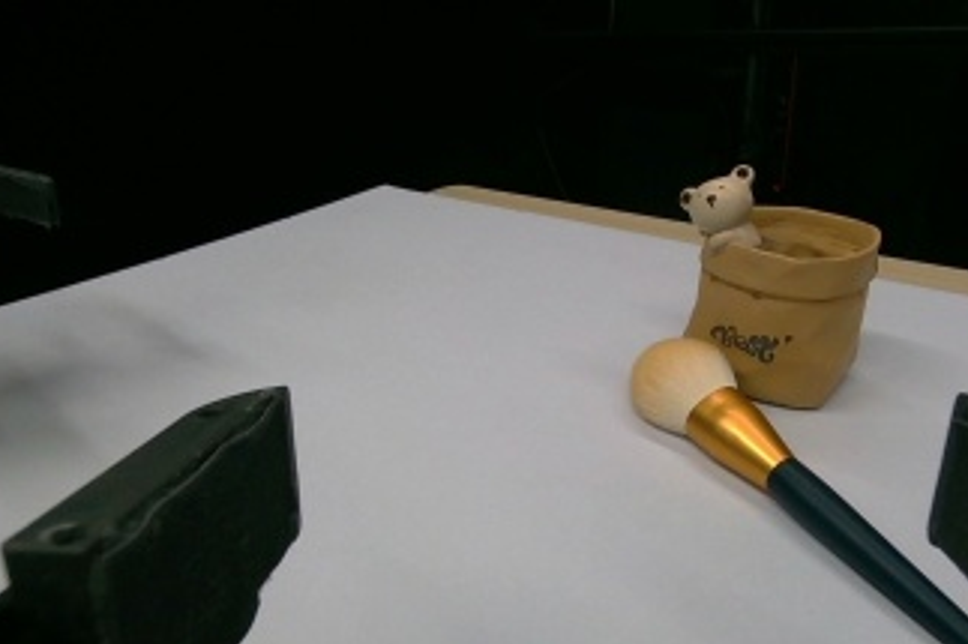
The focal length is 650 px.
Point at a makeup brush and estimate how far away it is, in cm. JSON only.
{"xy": [753, 450], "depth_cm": 25.6}
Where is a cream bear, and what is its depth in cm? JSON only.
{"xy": [723, 202], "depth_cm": 28.4}
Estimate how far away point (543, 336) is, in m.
0.386
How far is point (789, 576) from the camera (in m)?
0.215
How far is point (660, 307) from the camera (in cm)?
40.6
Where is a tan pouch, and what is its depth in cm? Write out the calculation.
Pixel: (789, 322)
Endpoints: (700, 283), (860, 323)
Span in the image = sqrt((860 - 700)^2 + (323 - 283)^2) = 165 px
Actual span ≈ 7.3 cm
Depth = focal length * actual span / span in the image = 650 * 7.3 / 165 = 28.8 cm
